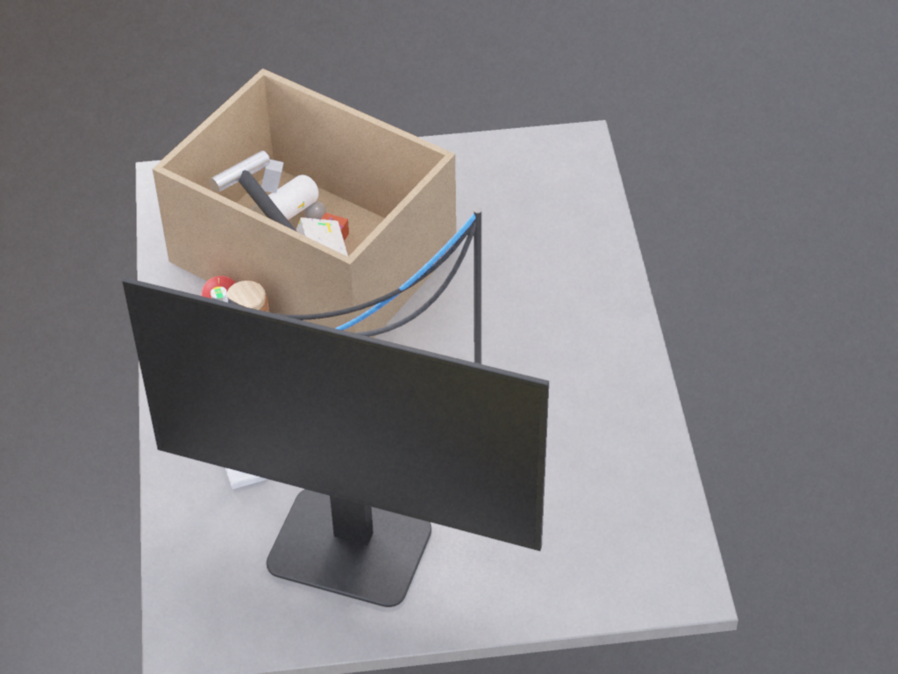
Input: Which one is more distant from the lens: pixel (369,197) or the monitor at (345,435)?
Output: Pixel (369,197).
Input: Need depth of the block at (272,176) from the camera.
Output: 10.3 feet.
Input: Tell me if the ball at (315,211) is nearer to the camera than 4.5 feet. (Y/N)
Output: N.
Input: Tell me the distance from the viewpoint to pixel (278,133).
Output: 10.8 feet.
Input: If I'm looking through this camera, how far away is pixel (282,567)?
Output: 9.1 feet.
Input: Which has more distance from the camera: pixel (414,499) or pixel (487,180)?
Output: Pixel (487,180).
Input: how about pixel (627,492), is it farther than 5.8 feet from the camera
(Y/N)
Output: Y.
